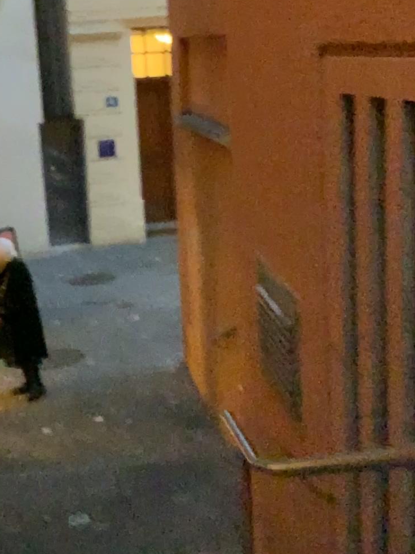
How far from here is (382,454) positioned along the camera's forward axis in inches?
70.9

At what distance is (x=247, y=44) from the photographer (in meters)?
2.55

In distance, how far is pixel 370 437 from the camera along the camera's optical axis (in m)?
2.12

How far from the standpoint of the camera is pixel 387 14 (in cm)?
175

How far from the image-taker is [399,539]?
201 cm

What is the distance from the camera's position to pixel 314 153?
7.13 ft

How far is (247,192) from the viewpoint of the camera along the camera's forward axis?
9.14ft

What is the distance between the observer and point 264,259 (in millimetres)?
2674

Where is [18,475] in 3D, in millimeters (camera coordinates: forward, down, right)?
(4783, 1040, -992)

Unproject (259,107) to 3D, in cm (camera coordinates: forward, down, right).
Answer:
(253, -48, 15)

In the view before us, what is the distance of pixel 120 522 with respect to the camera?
168 inches
